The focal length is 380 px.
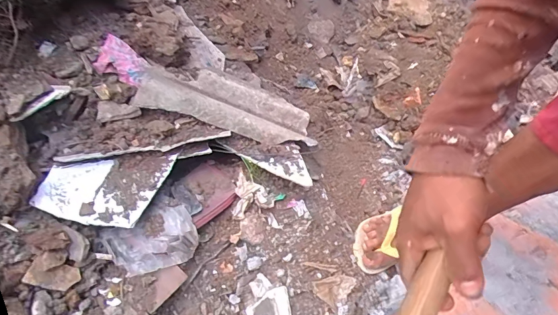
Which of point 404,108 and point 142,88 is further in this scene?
point 404,108

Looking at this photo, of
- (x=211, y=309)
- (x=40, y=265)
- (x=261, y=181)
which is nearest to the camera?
(x=40, y=265)

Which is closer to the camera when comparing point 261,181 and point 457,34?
point 261,181

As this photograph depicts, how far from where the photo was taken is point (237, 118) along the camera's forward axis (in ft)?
2.160

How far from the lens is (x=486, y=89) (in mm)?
287

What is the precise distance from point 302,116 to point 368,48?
38.7cm

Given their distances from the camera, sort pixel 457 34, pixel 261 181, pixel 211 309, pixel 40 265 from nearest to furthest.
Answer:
pixel 40 265
pixel 211 309
pixel 261 181
pixel 457 34

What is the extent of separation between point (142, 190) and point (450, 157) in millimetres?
450

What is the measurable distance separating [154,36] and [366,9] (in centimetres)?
68.0

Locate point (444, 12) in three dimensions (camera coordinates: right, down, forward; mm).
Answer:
(476, -418, 1083)

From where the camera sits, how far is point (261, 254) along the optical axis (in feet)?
2.115

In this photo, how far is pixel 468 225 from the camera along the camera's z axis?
0.265m

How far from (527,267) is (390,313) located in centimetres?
24.1

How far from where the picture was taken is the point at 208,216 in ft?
2.003

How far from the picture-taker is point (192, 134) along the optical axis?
0.624m

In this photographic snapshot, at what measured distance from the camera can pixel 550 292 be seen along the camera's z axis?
0.605 meters

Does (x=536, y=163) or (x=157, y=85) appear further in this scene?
(x=157, y=85)

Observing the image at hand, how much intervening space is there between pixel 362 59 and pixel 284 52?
212 millimetres

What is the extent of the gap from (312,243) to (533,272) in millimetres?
369

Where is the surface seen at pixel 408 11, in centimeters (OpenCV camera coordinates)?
(36.1, -40.8, 104.8)

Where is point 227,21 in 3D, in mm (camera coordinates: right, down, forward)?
(-114, -302, 831)

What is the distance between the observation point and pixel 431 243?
29.1 cm

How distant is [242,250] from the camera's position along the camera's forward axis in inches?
25.21
